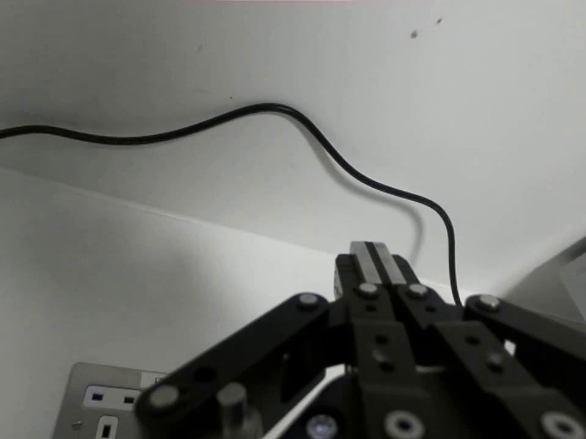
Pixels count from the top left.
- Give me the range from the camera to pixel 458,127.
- Approximately 14.7 in
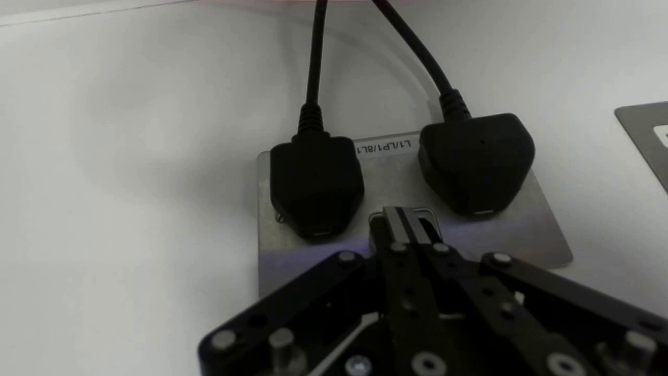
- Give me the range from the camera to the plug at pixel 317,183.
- Approximately 6.6 in
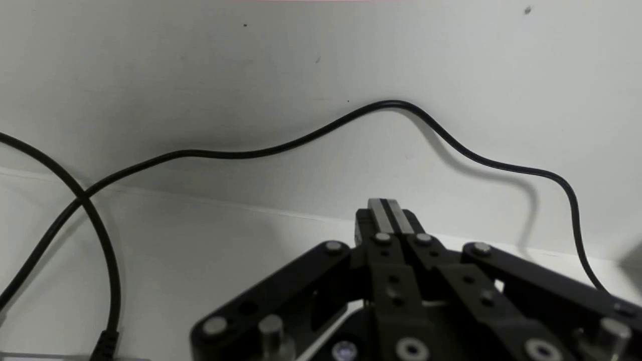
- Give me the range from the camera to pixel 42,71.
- Approximately 10.5 in
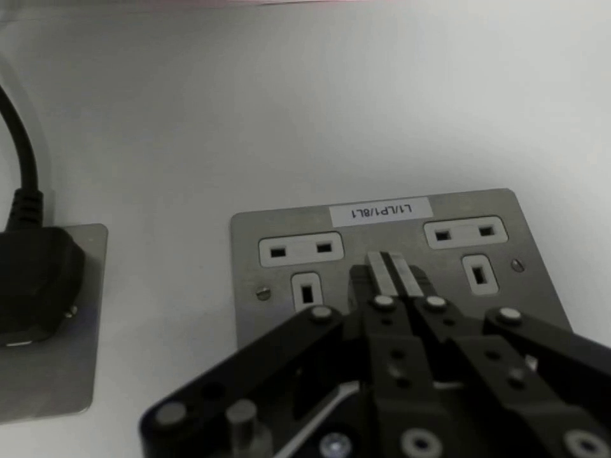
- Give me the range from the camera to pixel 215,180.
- Approximately 8.9 in
